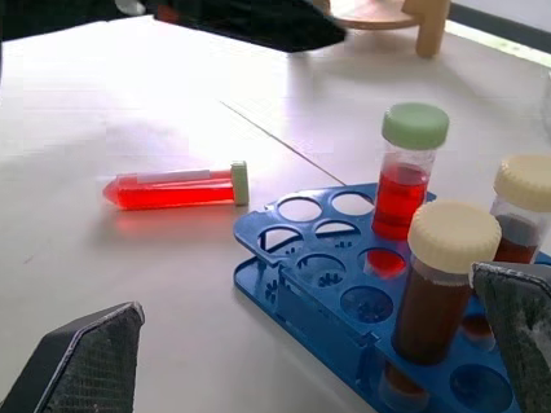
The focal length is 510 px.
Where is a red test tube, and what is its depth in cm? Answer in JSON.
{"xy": [184, 188], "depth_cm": 37.0}
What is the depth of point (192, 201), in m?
0.38
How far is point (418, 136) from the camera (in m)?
0.25
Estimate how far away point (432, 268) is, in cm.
19.0
